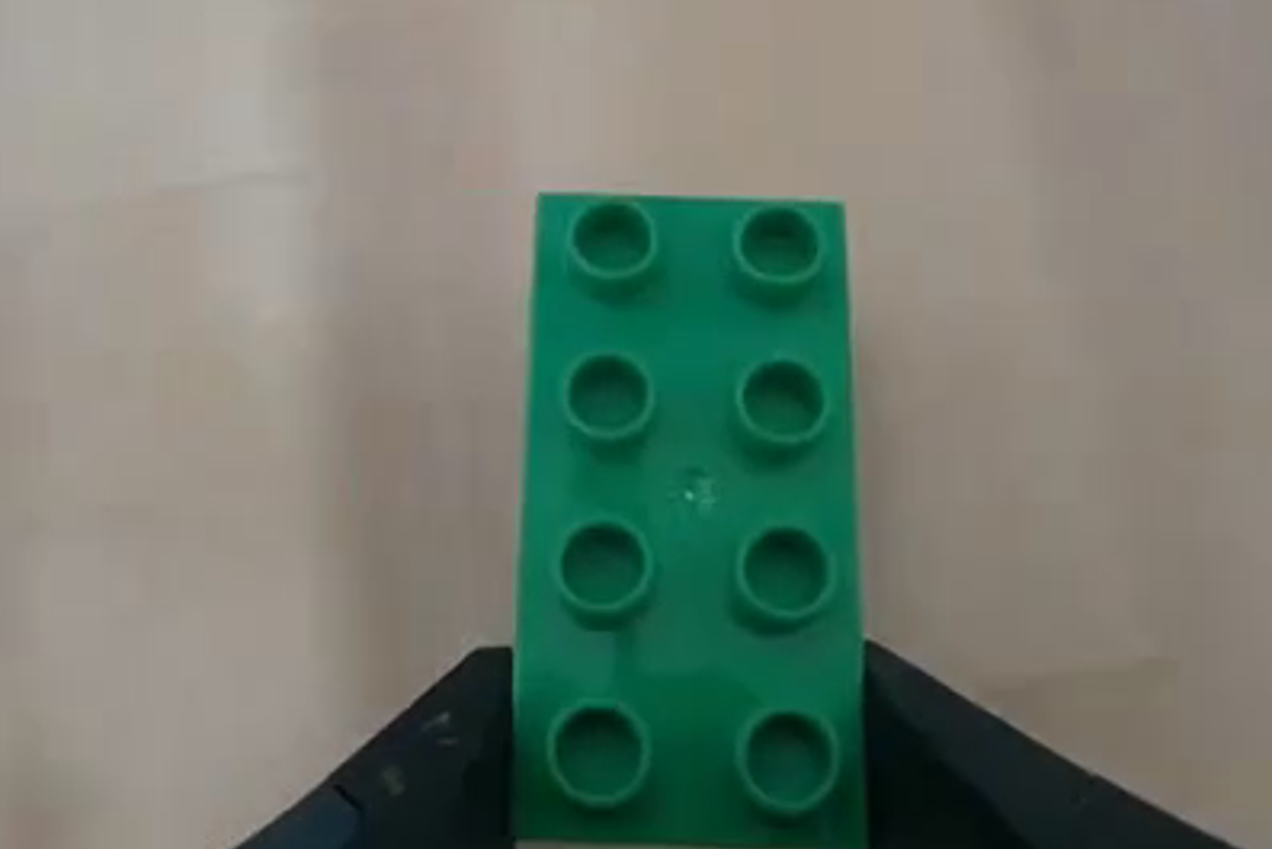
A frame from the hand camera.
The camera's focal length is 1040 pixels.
<question>1 centimetre: is the green two-by-four studded block at x=693, y=517 wider than that? Answer yes or no.</question>
<answer>yes</answer>
<question>how long the green two-by-four studded block at x=693, y=517 is? Tell me briefly.</question>
<answer>That's around 6 centimetres.</answer>
<question>Tell me the distance from the viewpoint to the green two-by-four studded block at x=693, y=517. Tell me briefly.</question>
<answer>It's 9 centimetres away.</answer>
